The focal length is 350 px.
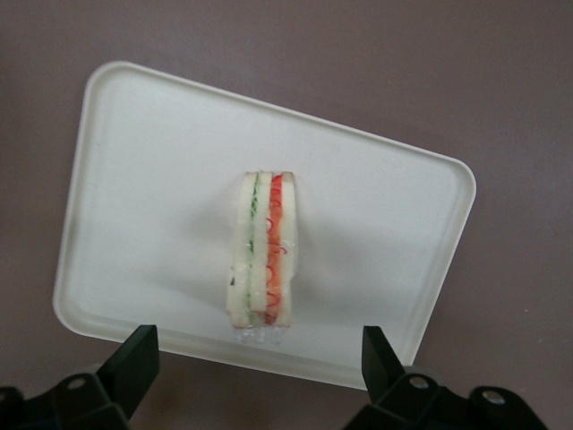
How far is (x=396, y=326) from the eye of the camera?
15.02 inches

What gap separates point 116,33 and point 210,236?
19.9 centimetres

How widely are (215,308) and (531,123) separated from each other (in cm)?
37.3

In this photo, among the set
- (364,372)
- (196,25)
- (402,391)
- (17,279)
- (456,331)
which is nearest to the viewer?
(402,391)

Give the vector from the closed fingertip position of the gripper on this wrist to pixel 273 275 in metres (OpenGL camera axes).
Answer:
(0.000, 0.009, -0.107)

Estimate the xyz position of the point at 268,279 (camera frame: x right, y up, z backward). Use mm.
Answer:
(-16, -46, -269)

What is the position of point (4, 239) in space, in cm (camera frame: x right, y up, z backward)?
(-27.4, -1.9, -33.2)

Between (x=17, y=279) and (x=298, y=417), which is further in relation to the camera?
(x=298, y=417)

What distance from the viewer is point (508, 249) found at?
0.374 m

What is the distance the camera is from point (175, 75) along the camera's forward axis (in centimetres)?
31.4

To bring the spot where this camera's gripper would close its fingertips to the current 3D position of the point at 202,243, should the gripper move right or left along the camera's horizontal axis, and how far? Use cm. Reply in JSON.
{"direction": "left", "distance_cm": 7.3}

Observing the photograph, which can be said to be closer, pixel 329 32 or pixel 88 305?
pixel 329 32

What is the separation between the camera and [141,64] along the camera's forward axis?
0.310 meters

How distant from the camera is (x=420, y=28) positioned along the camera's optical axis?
1.055ft

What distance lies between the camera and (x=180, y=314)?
35.8 centimetres

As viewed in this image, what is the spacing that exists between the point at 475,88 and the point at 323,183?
0.175 m

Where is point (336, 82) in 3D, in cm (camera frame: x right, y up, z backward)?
(4.4, 12.9, -32.6)

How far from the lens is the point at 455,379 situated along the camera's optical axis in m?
0.401

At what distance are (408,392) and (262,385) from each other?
321 mm

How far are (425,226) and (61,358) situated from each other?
0.404 metres

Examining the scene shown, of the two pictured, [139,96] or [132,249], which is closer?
[139,96]

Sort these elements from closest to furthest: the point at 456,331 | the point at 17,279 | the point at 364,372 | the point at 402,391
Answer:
the point at 402,391, the point at 364,372, the point at 17,279, the point at 456,331

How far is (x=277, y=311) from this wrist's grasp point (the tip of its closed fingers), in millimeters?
98

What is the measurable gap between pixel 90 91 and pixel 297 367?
1.121ft

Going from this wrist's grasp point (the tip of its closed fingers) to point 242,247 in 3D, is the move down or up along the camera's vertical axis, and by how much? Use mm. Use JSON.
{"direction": "up", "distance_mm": 29}

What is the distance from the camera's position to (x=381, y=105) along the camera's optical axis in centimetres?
33.3

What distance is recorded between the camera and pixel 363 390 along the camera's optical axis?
1.297 feet
